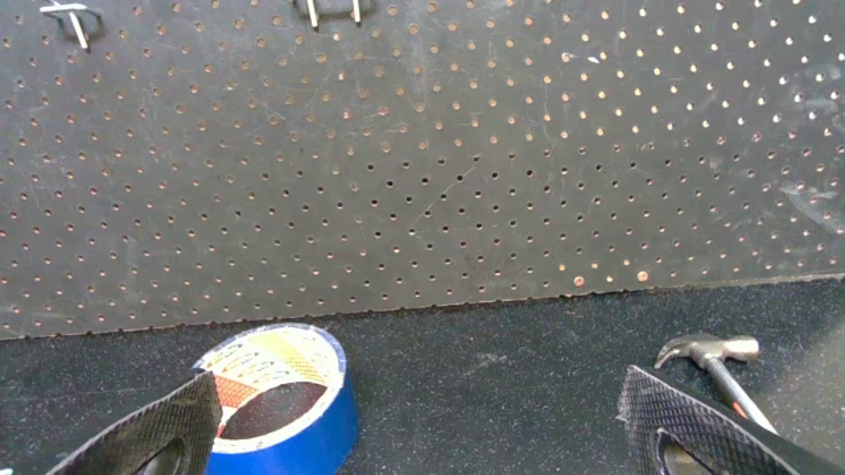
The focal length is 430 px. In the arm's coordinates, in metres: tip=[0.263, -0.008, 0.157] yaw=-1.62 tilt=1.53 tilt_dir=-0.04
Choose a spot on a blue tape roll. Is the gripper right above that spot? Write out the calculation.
Blue tape roll: pixel (277, 396)
Where the gripper would land: below the picture
Gap right in the picture ≈ -0.108 m
Gap up in the picture ≈ 0.123 m
Picture right, in the arm's axes = (cos(yaw), sin(yaw)) = (cos(-1.62), sin(-1.62)) = (-0.049, -0.999)
Picture up, in the arm's axes = (-sin(yaw), cos(yaw)) = (0.999, -0.049)
Move = gap right × picture right + gap up × picture up = -0.108 × (-0.049, -0.999) + 0.123 × (0.999, -0.049) = (0.128, 0.102) m
New position = tip + move = (0.263, -0.008) + (0.128, 0.102) = (0.391, 0.094) m
Length of the move = √(0.128² + 0.102²) = 0.164 m
Lined up (within 0.02 m)? 0.164 ≥ 0.02, so no
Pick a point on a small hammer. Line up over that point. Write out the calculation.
Small hammer: pixel (713, 359)
Where the gripper would land: below the picture
Gap right in the picture ≈ 0.174 m
Gap up in the picture ≈ 0.130 m
Picture right, in the arm's axes = (cos(yaw), sin(yaw)) = (cos(-1.62), sin(-1.62)) = (-0.049, -0.999)
Picture up, in the arm's axes = (-sin(yaw), cos(yaw)) = (0.999, -0.049)
Move = gap right × picture right + gap up × picture up = 0.174 × (-0.049, -0.999) + 0.130 × (0.999, -0.049) = (0.121, -0.180) m
New position = tip + move = (0.263, -0.008) + (0.121, -0.180) = (0.384, -0.188) m
Length of the move = √(0.121² + (-0.180)²) = 0.217 m
Lined up before the move (within 0.02 m)? 0.217 ≥ 0.02, so no
